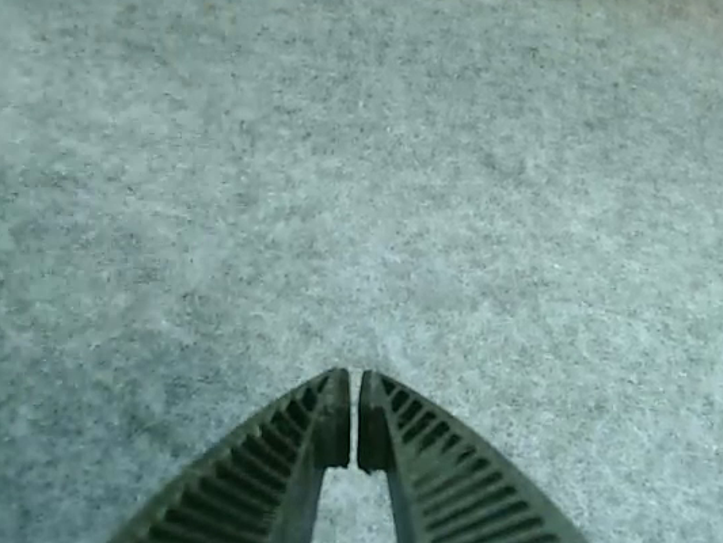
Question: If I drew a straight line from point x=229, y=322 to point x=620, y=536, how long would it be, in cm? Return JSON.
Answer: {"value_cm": 13.5}

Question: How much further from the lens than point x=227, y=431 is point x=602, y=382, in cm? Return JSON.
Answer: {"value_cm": 3.1}

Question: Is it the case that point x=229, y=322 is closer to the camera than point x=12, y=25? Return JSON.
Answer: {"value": true}

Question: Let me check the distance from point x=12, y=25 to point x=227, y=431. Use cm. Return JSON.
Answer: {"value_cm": 18.8}

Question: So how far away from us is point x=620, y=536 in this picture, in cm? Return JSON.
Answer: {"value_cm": 18.2}

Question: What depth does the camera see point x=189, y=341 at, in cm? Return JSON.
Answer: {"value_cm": 18.8}

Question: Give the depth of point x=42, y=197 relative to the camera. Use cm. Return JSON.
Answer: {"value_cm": 20.6}

